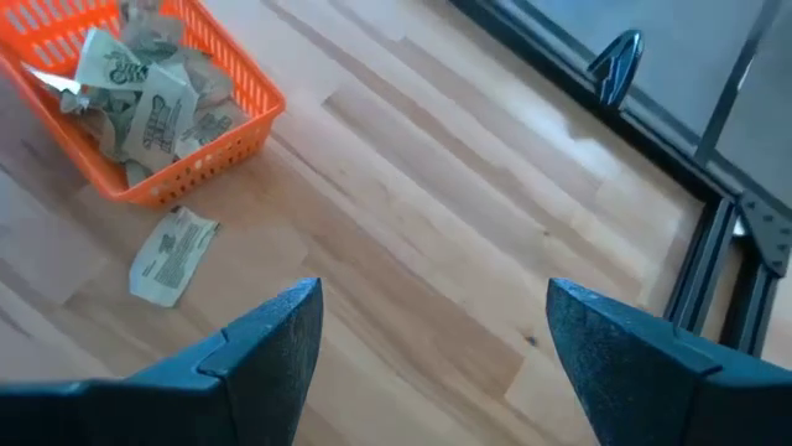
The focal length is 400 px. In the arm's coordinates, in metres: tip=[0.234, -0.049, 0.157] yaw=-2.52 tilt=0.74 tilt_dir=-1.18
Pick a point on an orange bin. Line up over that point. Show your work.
Orange bin: pixel (45, 25)
Spot straight below the gripper: (364, 341)
Gap right in the image ≈ -0.218 m
Gap up in the image ≈ 0.187 m
Image right, in the arm's axes = (cos(yaw), sin(yaw)) = (cos(-2.52), sin(-2.52)) = (-0.813, -0.582)
Image up, in the arm's axes = (-sin(yaw), cos(yaw)) = (0.582, -0.813)
Move = gap right × image right + gap up × image up = -0.218 × (-0.813, -0.582) + 0.187 × (0.582, -0.813) = (0.286, -0.025) m
Goal = tip + move = (0.234, -0.049) + (0.286, -0.025) = (0.520, -0.074) m
Distance to move = √(0.286² + (-0.025)²) = 0.287 m
Already lined up (within 0.02 m)? 0.287 ≥ 0.02, so no
